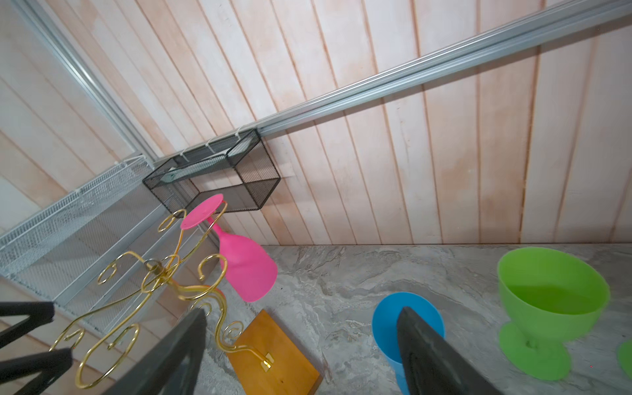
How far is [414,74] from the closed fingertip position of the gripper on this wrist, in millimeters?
372

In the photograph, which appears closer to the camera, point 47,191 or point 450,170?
point 450,170

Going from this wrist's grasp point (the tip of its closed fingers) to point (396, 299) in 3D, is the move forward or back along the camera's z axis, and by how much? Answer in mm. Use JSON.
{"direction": "forward", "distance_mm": 215}

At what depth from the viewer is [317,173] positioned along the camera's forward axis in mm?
560

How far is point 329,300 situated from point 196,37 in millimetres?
626

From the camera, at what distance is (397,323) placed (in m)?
0.09

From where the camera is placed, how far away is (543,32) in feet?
0.86

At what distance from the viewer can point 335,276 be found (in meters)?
0.57

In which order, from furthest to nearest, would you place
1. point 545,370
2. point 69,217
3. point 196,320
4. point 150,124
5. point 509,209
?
point 150,124 → point 69,217 → point 509,209 → point 545,370 → point 196,320

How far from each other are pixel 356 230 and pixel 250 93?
0.43m

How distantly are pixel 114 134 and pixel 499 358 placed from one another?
39.66 inches

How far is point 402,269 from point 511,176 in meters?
0.27

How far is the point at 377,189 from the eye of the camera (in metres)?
0.52

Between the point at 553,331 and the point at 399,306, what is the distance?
153 millimetres

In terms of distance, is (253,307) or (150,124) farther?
(150,124)

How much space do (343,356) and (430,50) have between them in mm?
527

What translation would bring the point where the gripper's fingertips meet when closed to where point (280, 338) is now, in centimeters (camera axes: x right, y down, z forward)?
(-4.3, 24.7, 38.9)

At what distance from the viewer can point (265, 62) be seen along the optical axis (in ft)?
1.47

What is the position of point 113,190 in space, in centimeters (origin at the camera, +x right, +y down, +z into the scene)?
(-48.0, -0.8, 56.5)

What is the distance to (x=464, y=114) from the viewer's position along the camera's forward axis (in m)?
0.38

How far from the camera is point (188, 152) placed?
2.010ft

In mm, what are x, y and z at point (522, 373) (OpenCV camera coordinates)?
(319, 240, 316)

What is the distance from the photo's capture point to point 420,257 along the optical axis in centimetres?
51.0

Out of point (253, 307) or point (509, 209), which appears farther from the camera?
point (253, 307)

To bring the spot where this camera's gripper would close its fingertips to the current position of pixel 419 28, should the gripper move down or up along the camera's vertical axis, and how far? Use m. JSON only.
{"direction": "up", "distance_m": 0.287}

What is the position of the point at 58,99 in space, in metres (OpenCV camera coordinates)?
(-0.627, -0.230, 0.570)

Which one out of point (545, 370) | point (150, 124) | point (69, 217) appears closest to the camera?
point (545, 370)
